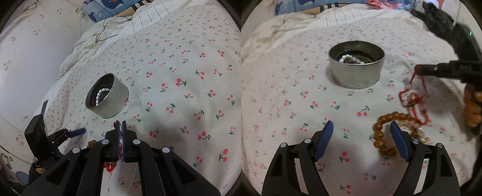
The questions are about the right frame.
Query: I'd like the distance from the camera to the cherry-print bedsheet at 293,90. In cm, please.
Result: Depth: 13.8 cm.
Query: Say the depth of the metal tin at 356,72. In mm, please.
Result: The depth is 129 mm.
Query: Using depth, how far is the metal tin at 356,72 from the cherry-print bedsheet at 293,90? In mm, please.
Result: Roughly 119 mm in a straight line.
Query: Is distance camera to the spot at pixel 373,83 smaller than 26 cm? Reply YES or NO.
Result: YES
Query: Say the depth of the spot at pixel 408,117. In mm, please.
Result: I'd estimate 126 mm.
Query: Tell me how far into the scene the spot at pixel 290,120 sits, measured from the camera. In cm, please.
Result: The depth is 11.1 cm.
